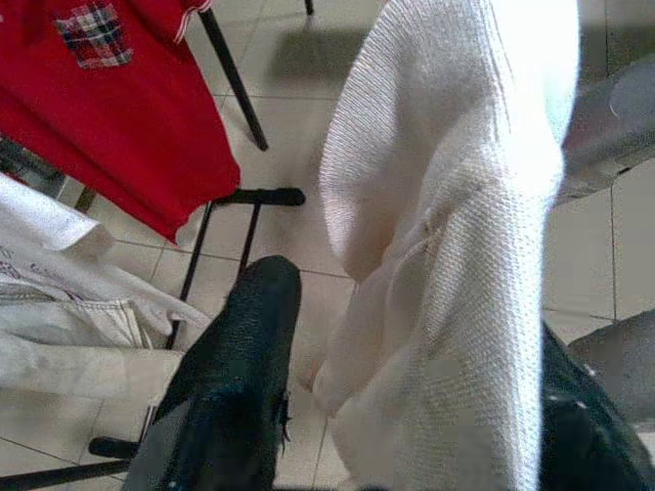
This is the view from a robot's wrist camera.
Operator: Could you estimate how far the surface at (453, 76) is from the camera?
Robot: approximately 6.3 centimetres
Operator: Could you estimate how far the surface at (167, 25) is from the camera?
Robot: approximately 63.3 centimetres
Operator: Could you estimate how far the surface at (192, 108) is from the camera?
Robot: approximately 76.8 centimetres
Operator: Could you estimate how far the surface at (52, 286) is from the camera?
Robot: approximately 56.6 centimetres
